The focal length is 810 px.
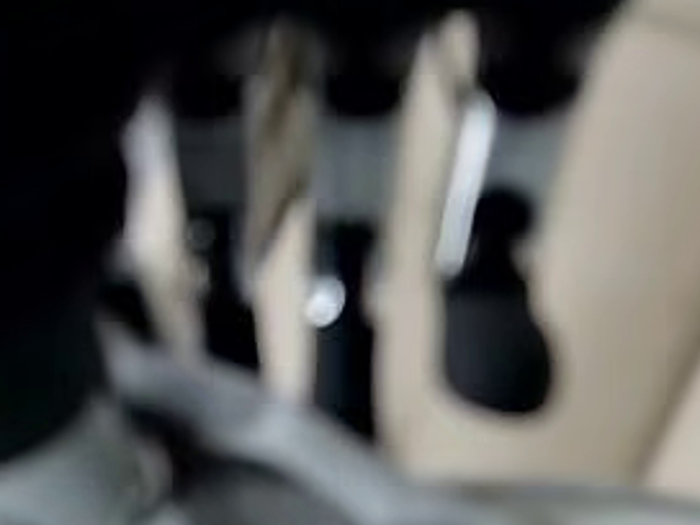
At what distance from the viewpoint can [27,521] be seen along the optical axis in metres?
0.082

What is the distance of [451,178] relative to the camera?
0.126m

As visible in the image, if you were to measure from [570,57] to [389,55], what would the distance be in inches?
0.94

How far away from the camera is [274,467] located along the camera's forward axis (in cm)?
10.0

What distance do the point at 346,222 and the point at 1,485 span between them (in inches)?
2.56

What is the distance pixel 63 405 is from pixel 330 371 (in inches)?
2.54

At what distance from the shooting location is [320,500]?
9.9 cm

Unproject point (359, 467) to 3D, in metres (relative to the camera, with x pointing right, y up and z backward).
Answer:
(0.001, -0.026, -0.101)

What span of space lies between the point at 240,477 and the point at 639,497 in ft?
0.189

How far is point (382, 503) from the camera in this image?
9.9 centimetres

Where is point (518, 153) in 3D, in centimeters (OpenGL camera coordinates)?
(2.3, 1.4, -11.6)

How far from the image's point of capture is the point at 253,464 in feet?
0.328

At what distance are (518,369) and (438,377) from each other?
1.3 centimetres

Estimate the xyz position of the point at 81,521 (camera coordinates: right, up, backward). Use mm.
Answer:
(-30, -28, -85)

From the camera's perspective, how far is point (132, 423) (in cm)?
9.9

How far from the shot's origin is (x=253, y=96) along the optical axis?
0.395 ft

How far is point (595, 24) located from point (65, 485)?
0.240 feet

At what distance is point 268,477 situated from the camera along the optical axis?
9.9 cm
